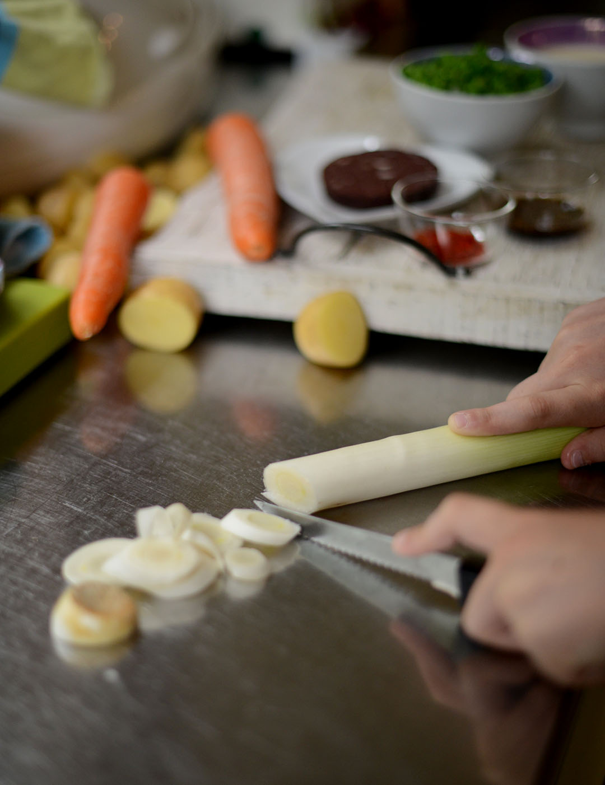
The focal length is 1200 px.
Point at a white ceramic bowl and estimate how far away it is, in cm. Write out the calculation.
Pixel: (468, 109)
Opposite edges: (396, 92), (533, 123)
Span in the image = sqrt((533 - 396)^2 + (123 - 92)^2) = 140 px
Real span ≈ 10.6 cm
Distance = focal length * real span / span in the image = 1200 * 10.6 / 140 = 90.9 cm
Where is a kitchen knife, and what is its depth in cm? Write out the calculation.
Pixel: (382, 551)
Opposite edges: (255, 502), (471, 582)
Span in the image = sqrt((471 - 255)^2 + (582 - 502)^2) = 230 px
Real span ≈ 12.2 cm
Distance = focal length * real span / span in the image = 1200 * 12.2 / 230 = 63.7 cm
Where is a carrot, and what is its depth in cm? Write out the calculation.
Pixel: (108, 250)
Opposite edges: (82, 339), (130, 166)
Span in the image = sqrt((130 - 82)^2 + (339 - 166)^2) = 180 px
Real span ≈ 12.1 cm
Distance = focal length * real span / span in the image = 1200 * 12.1 / 180 = 80.7 cm
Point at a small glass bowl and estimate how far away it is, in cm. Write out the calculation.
Pixel: (454, 218)
Opposite edges: (392, 195), (502, 236)
Span in the image = sqrt((502 - 392)^2 + (236 - 195)^2) = 117 px
Real span ≈ 7.8 cm
Distance = focal length * real span / span in the image = 1200 * 7.8 / 117 = 80.0 cm
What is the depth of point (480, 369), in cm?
79.4
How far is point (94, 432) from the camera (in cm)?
73.9
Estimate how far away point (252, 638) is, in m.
0.605
